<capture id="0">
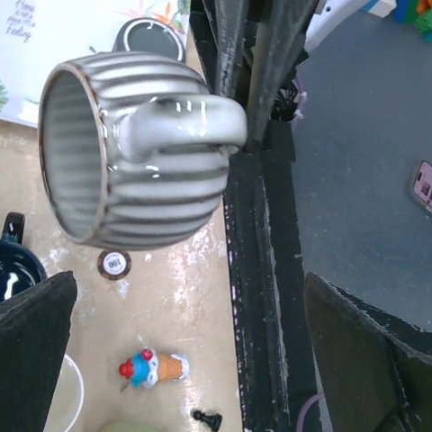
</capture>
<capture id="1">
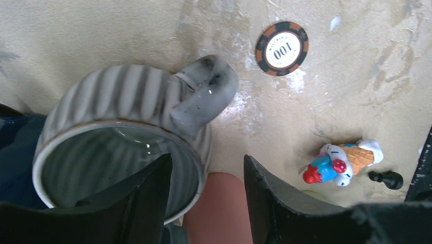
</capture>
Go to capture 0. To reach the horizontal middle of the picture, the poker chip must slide right.
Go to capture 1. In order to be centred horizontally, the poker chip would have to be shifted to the left.
